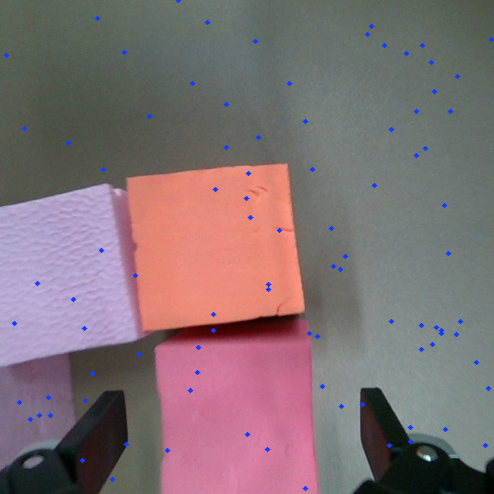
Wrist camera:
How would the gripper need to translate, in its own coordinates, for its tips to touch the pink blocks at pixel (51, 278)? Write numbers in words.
Left seven centimetres / up five centimetres / back one centimetre

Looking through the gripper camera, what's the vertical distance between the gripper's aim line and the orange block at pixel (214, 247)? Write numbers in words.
Up six centimetres

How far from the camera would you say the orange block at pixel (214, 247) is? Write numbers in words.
Fifteen centimetres

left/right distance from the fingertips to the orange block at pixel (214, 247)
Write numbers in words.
Left one centimetre

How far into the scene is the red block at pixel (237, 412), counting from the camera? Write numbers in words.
Fourteen centimetres

